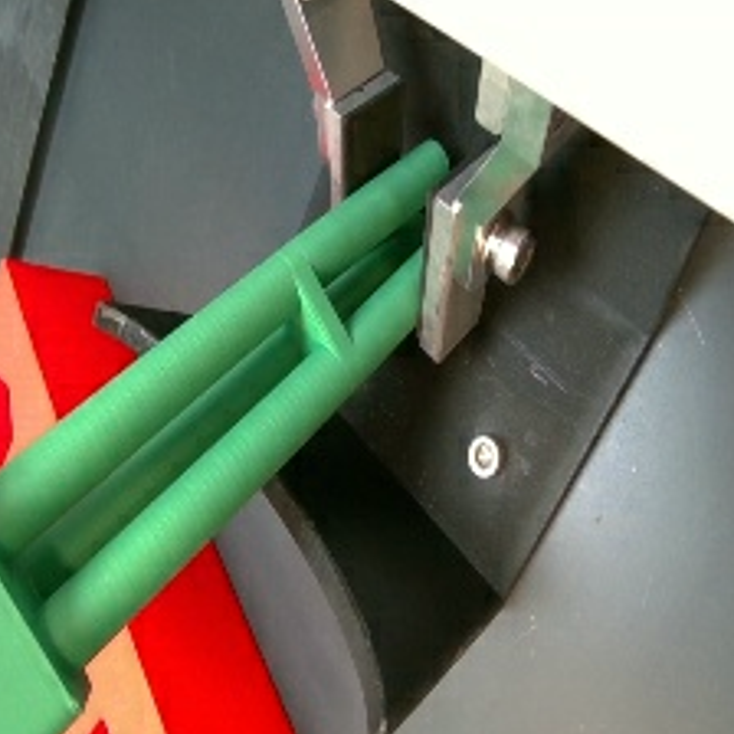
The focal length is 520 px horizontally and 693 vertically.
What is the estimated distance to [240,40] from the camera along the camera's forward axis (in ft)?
0.75

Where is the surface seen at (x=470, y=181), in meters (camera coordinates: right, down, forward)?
(0.024, -0.032, 0.118)

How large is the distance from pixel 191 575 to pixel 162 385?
12.2cm

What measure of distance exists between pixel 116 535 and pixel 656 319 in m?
0.14

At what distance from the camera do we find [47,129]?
0.31 meters

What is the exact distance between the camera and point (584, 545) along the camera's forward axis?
14.8cm

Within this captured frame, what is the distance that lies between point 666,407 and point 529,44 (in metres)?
0.10

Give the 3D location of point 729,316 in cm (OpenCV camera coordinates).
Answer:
(9.3, -1.0, 13.1)

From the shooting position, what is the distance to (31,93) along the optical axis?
0.30 m

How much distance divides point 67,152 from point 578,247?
0.30 m

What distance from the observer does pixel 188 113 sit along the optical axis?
0.813 ft

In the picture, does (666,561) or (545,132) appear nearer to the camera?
(545,132)

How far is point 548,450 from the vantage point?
0.15 m

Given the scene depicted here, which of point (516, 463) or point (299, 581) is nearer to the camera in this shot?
point (516, 463)

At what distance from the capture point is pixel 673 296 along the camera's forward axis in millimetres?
137

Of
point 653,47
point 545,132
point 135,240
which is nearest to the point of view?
point 653,47

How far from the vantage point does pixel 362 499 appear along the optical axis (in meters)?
0.15

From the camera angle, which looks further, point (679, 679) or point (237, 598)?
point (237, 598)

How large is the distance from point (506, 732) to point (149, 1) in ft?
0.97

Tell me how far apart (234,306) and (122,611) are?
0.181 ft

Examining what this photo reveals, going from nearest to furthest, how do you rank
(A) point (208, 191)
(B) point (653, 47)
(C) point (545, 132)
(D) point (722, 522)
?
(B) point (653, 47), (C) point (545, 132), (D) point (722, 522), (A) point (208, 191)

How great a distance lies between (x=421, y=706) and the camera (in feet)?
0.57

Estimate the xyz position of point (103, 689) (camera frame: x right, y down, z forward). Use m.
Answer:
(-0.100, 0.092, 0.191)
